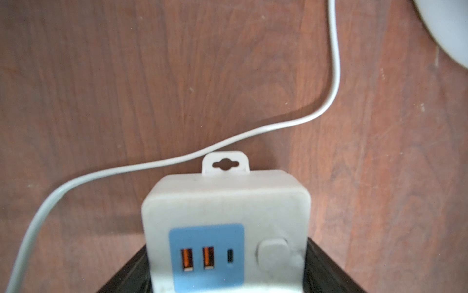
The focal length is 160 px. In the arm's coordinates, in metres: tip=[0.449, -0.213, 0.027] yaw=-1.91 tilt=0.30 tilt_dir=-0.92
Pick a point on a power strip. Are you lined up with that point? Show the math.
Power strip: at (226, 222)
Going straight down, the gripper lands at: (231, 240)
Error right in the image ≈ -0.006 m
Error up in the image ≈ 0.026 m
Image right, in the arm's axes = (cos(yaw), sin(yaw)) = (cos(-1.91), sin(-1.91)) = (-0.333, -0.943)
Image up, in the arm's axes = (-sin(yaw), cos(yaw)) = (0.943, -0.333)
Move = error right * image right + error up * image up = -0.006 * (-0.333, -0.943) + 0.026 * (0.943, -0.333) = (0.027, -0.003) m
Goal = tip + move = (0.449, -0.213) + (0.027, -0.003) = (0.476, -0.216) m
Length of the move = sqrt(0.027^2 + (-0.003)^2) = 0.027 m
Lined up (within 0.02 m)? 0.027 >= 0.02, so no
